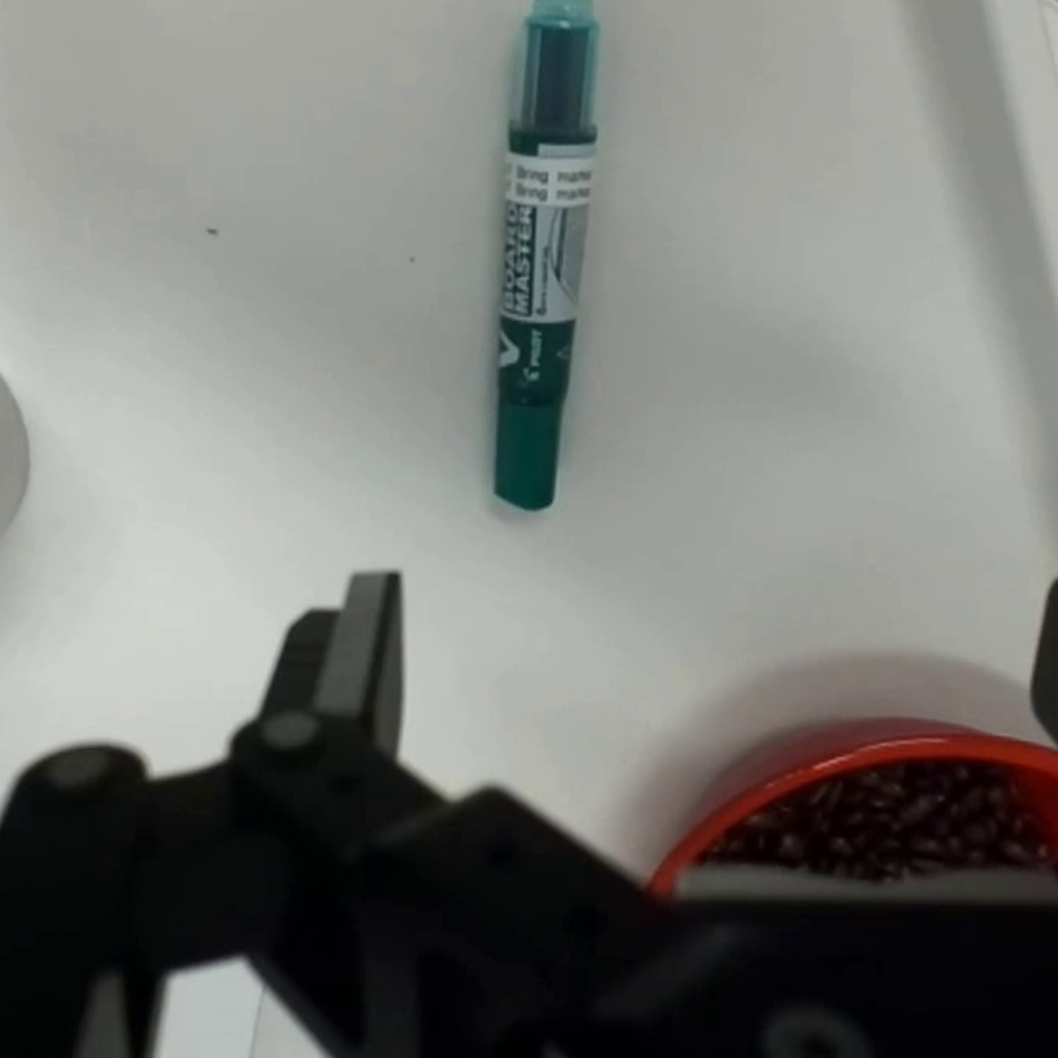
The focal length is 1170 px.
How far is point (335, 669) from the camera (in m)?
0.131
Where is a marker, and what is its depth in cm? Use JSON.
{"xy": [552, 134], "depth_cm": 28.6}
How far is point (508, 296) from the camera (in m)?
0.310
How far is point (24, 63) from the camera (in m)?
0.304
